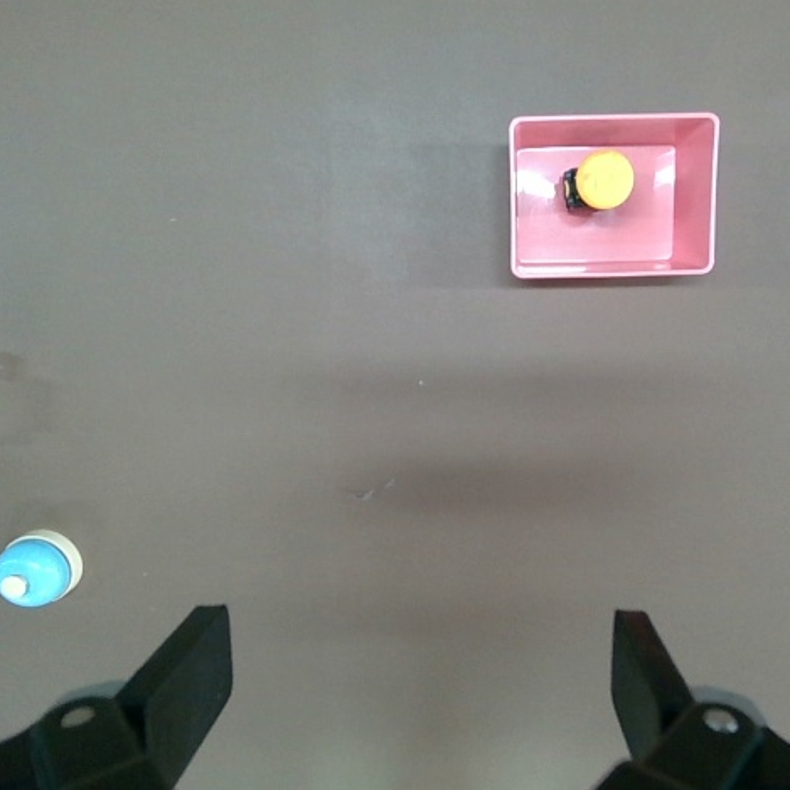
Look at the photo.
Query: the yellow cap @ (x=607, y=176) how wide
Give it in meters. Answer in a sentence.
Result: The real width of the yellow cap @ (x=607, y=176) is roughly 0.040 m.
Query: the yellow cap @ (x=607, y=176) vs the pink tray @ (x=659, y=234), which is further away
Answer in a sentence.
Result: Between the yellow cap @ (x=607, y=176) and the pink tray @ (x=659, y=234), the more distant from the lens is the pink tray.
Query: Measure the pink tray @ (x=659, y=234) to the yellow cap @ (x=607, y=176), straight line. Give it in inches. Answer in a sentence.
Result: The 3D distance between the pink tray @ (x=659, y=234) and the yellow cap @ (x=607, y=176) comes to 4.2 in.
